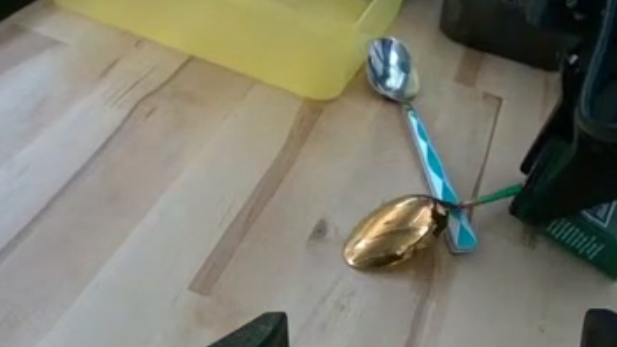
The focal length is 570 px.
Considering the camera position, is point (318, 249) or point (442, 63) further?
point (442, 63)

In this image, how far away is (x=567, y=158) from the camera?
0.290 meters

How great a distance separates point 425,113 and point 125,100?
8.21 inches

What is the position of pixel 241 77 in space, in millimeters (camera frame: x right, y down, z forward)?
(-47, -68, 432)

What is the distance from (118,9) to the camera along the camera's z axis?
44.4cm

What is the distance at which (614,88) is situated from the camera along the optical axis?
0.833ft

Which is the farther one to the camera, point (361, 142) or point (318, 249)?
point (361, 142)

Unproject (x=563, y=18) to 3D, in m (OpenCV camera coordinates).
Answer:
(0.130, -0.080, 0.284)

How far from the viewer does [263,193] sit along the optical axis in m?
0.351

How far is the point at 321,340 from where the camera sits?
281 millimetres

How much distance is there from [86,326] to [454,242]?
198 millimetres

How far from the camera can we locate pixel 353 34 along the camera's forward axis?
385 mm

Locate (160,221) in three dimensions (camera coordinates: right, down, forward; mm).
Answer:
(-81, 28, 328)

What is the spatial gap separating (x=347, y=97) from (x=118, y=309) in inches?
8.86

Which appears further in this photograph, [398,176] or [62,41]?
[62,41]

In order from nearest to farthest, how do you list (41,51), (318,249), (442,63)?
(318,249) < (41,51) < (442,63)

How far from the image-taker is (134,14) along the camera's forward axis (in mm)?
441

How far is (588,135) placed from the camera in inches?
10.71

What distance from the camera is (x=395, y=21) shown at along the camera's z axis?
518mm

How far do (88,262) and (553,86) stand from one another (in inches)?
15.07

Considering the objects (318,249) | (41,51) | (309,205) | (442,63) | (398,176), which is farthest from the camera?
(442,63)

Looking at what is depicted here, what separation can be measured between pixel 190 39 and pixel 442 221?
0.230 metres
